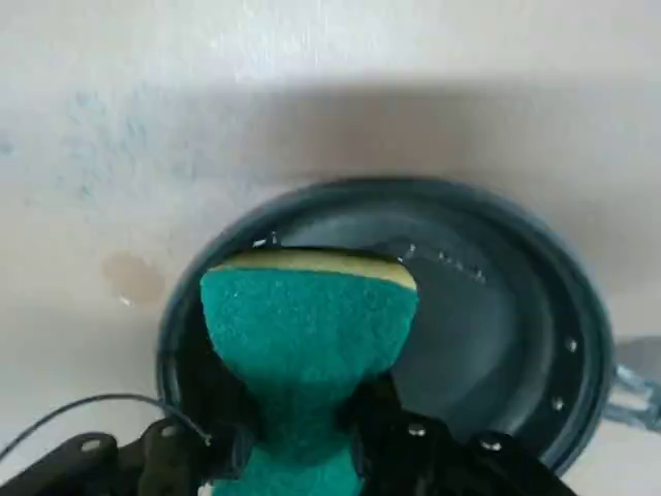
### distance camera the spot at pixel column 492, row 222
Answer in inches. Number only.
5.2

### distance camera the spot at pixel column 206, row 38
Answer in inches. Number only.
5.1

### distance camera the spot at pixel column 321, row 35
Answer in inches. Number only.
5.0

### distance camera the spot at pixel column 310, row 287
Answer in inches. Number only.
4.6

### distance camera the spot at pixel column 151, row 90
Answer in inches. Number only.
5.3

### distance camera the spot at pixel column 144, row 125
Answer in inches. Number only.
5.5

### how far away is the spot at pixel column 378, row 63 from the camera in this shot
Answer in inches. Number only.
5.1

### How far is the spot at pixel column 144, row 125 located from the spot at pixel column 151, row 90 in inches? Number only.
0.5

